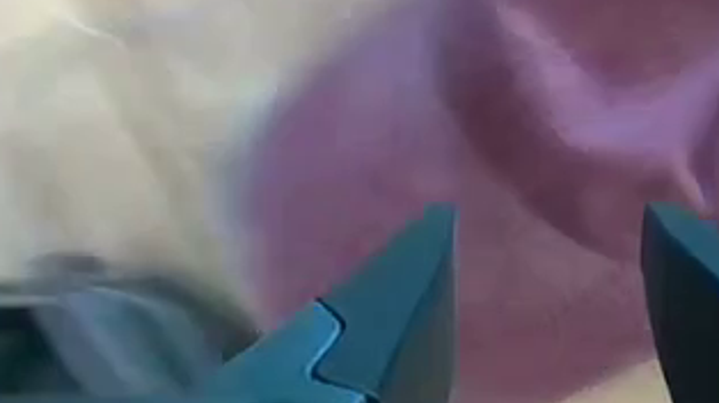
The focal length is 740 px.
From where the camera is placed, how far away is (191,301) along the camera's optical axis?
28.4 cm

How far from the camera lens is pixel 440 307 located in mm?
84

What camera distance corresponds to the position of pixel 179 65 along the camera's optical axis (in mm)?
289

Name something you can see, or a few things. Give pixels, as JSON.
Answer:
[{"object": "purple hat", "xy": [681, 97]}]

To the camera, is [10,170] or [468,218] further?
[10,170]

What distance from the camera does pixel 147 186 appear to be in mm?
291

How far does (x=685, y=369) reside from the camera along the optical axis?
0.087 meters

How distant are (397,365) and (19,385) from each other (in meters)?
0.208

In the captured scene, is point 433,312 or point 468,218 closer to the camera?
point 433,312

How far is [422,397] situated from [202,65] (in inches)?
9.09

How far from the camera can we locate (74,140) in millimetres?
295

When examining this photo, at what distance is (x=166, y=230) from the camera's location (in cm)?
29.1

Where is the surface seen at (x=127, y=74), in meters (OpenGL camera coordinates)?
(-0.085, 0.048, -0.292)

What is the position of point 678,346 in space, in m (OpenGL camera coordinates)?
(0.039, -0.018, -0.088)

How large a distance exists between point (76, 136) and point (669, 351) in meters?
0.252

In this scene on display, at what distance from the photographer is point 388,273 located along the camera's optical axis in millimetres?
81

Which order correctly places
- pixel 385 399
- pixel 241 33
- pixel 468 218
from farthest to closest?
pixel 241 33, pixel 468 218, pixel 385 399
